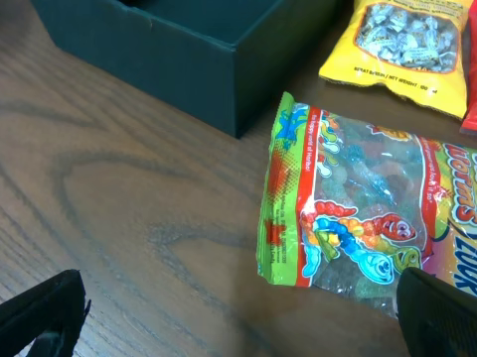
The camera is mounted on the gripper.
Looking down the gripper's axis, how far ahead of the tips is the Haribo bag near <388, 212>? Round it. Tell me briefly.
Still 8 cm.

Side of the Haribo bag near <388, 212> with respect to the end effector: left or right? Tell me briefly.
Looks like right.

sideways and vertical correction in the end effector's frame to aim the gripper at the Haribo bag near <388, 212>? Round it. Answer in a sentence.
The gripper should go 8 cm to the right and 2 cm down.

